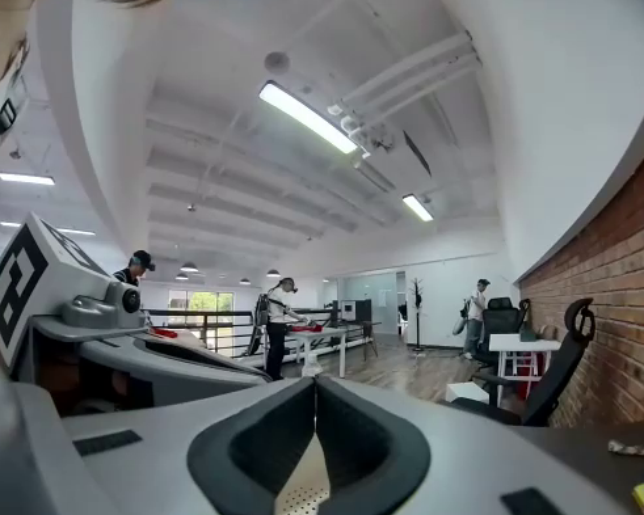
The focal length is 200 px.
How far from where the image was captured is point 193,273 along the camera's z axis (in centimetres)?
513.7

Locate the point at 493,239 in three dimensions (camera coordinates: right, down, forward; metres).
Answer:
(3.772, -0.494, 3.602)

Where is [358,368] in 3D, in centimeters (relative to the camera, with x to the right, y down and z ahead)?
(65.9, 194.4, 310.6)

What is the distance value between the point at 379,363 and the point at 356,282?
8.988 ft

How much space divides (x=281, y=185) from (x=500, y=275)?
5.045 meters

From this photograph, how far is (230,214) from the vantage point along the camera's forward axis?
4.877 m

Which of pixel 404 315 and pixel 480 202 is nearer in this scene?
pixel 480 202

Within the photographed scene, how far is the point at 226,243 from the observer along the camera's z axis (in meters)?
5.685

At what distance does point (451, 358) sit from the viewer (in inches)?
125.86

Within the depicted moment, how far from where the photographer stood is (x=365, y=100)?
5.201 ft

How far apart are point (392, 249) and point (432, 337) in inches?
98.22

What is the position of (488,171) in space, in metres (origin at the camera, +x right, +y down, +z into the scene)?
(2.750, -1.505, 2.646)

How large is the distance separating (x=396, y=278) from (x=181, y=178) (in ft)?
18.374

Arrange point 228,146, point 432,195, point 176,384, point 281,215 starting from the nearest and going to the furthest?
point 176,384
point 228,146
point 432,195
point 281,215

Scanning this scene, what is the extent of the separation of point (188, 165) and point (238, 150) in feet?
3.760

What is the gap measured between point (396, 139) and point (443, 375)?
3301 millimetres

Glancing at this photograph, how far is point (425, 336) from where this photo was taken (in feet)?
13.881

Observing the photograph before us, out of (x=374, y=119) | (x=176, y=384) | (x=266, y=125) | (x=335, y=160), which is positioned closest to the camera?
(x=176, y=384)

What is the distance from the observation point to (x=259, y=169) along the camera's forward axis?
3.508 metres

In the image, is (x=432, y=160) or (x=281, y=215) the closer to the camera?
(x=432, y=160)

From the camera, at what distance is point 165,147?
101.24 inches

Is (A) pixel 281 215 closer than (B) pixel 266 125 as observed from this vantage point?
No

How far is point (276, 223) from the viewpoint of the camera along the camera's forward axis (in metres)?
5.361
